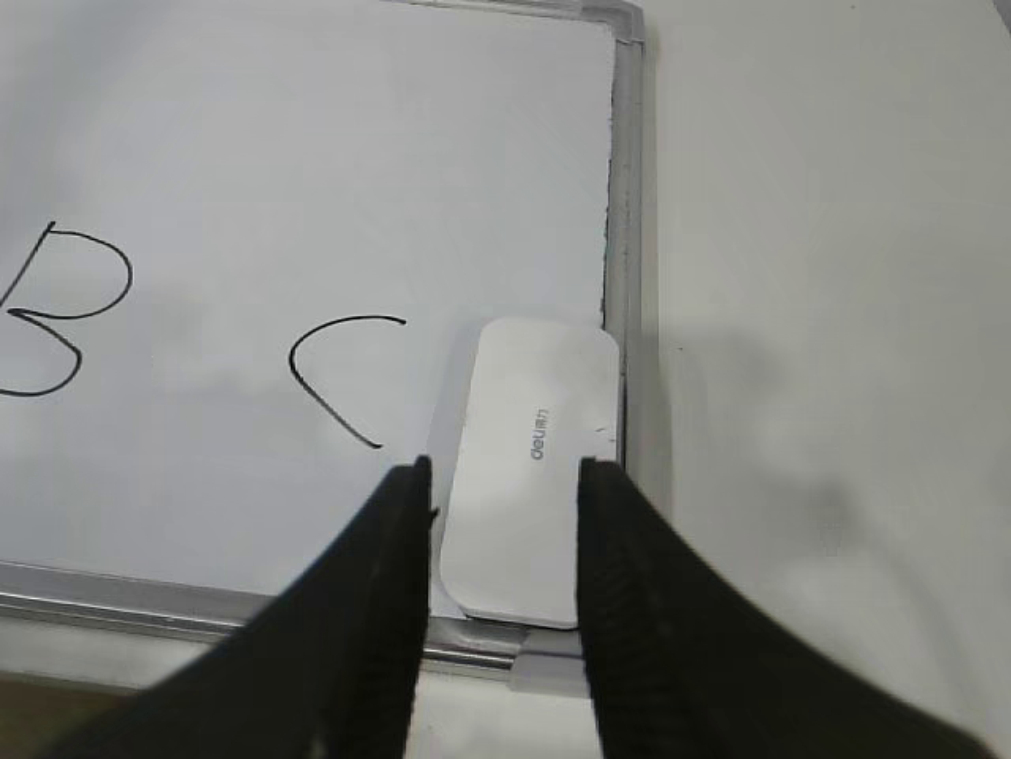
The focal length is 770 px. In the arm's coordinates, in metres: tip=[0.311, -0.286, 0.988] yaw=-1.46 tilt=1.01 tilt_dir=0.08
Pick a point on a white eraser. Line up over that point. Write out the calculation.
White eraser: pixel (529, 459)
Going straight down, the gripper lands at: (465, 714)
Error right in the picture ~ 0.022 m
Error up in the picture ~ 0.083 m
Picture right, in the arm's axes = (cos(yaw), sin(yaw)) = (cos(-1.46), sin(-1.46)) = (0.111, -0.994)
Picture up, in the arm's axes = (-sin(yaw), cos(yaw)) = (0.994, 0.111)
Move = error right * picture right + error up * picture up = 0.022 * (0.111, -0.994) + 0.083 * (0.994, 0.111) = (0.085, -0.013) m
Target = tip + move = (0.311, -0.286) + (0.085, -0.013) = (0.396, -0.299) m
Distance to move = sqrt(0.085**2 + (-0.013)**2) = 0.086 m
Already lined up (within 0.02 m)? 0.086 >= 0.02, so no
